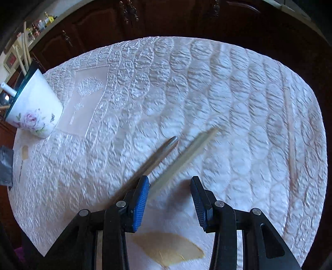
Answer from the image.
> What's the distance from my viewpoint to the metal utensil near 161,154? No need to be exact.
That's 5in.
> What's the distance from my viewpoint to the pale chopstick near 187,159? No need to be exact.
That's 5in.
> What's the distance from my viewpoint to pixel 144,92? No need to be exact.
That's 7in.
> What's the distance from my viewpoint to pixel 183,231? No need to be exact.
That's 4in.
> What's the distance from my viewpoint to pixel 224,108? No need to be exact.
That's 6in.
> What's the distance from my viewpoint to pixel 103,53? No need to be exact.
That's 7in.
